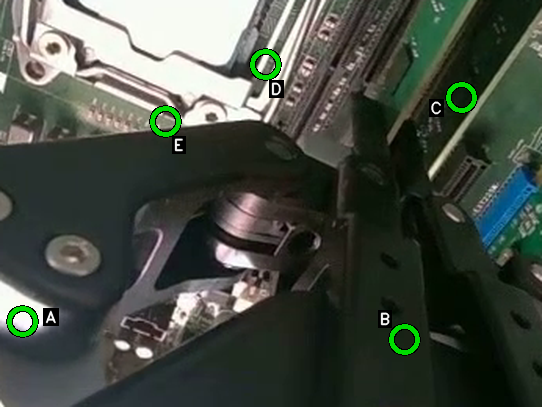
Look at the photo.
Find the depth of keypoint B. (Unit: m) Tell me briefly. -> Maybe 0.080 meters.
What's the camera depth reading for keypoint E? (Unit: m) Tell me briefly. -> 0.188 meters.
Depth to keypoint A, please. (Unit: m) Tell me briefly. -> Its depth is about 0.073 meters.
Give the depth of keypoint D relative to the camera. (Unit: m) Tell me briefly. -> I'd say 0.169 meters.
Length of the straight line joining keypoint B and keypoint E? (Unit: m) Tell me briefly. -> approx 0.126 meters
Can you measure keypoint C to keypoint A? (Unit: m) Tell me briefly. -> It's about 0.115 meters.
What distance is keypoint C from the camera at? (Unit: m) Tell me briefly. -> Somewhere near 0.150 meters.
